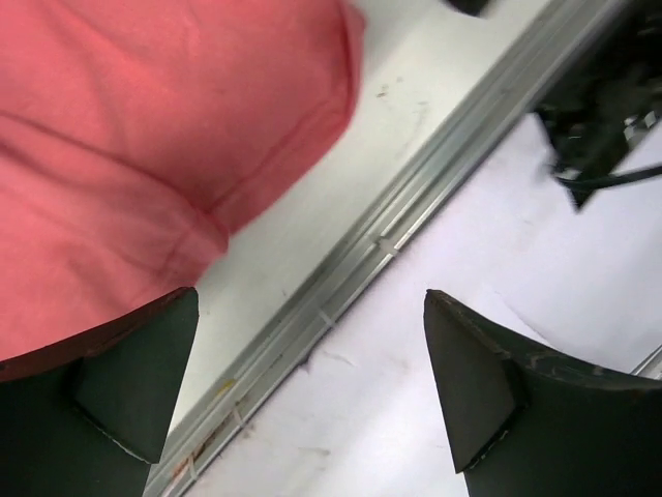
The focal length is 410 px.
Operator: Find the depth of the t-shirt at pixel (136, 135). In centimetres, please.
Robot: 18.1 centimetres
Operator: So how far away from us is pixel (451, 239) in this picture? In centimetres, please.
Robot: 28.0 centimetres
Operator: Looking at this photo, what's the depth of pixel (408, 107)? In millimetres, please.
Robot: 231 millimetres
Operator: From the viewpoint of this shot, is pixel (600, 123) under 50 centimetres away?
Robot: Yes
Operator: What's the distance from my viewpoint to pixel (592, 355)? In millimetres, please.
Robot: 456 millimetres
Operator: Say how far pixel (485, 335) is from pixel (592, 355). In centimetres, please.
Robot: 45.7 centimetres
